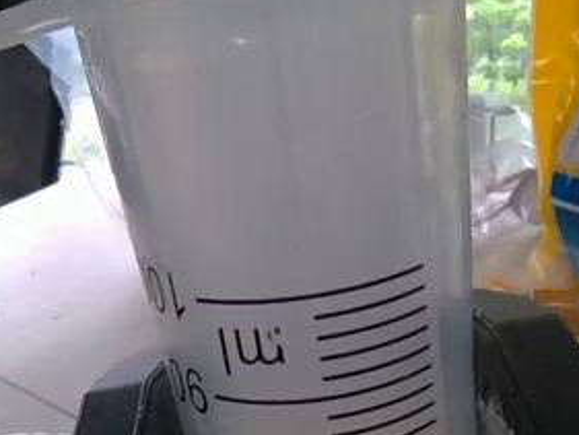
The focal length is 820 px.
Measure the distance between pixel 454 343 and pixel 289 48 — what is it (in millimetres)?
34

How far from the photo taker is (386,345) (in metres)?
0.077

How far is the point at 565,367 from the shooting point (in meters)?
0.073

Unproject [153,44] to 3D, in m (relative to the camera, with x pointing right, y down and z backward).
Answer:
(-0.012, -0.015, -0.074)

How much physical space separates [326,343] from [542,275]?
1.070 feet

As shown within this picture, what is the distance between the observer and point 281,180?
0.074 m

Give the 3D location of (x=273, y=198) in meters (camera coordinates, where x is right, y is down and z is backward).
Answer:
(-0.002, -0.002, -0.074)

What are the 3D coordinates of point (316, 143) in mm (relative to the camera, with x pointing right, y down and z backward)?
(2, -6, -73)

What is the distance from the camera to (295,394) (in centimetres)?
7.7

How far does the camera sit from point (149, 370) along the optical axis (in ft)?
0.285

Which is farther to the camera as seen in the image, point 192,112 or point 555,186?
point 555,186

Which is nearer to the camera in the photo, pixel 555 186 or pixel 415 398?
pixel 415 398

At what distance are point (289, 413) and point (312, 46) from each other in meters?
0.034

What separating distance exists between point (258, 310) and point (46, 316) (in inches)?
16.48

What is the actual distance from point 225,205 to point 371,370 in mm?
21

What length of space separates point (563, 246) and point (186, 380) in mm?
315

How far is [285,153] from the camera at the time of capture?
0.073 m

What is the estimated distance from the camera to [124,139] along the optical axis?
80mm

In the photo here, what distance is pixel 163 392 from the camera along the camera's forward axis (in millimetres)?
85

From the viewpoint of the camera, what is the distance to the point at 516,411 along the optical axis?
7.0 cm
